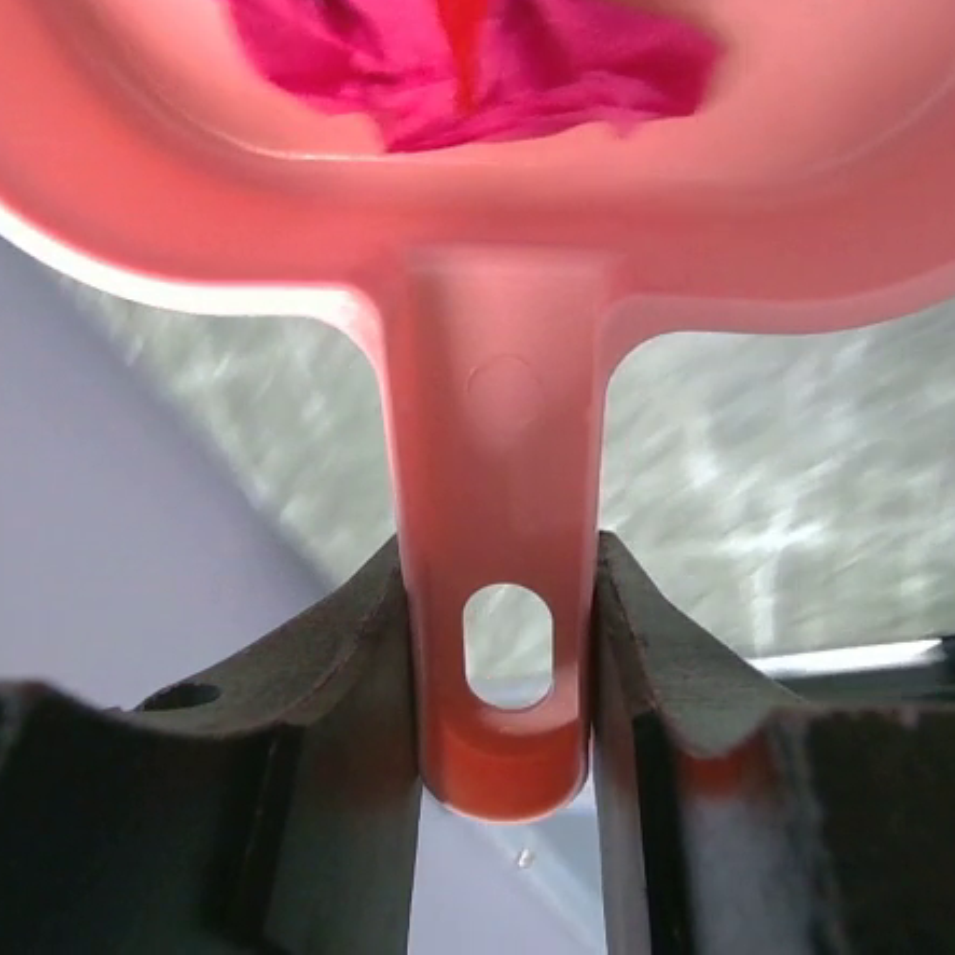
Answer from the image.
How wide does the handle located at 492,371 measure? The handle located at 492,371 measures 2.5 cm across.
how far between the handle located at 492,371 and the glossy pink dustpan located at 936,87 The 3D distance between the handle located at 492,371 and the glossy pink dustpan located at 936,87 comes to 6.6 cm.
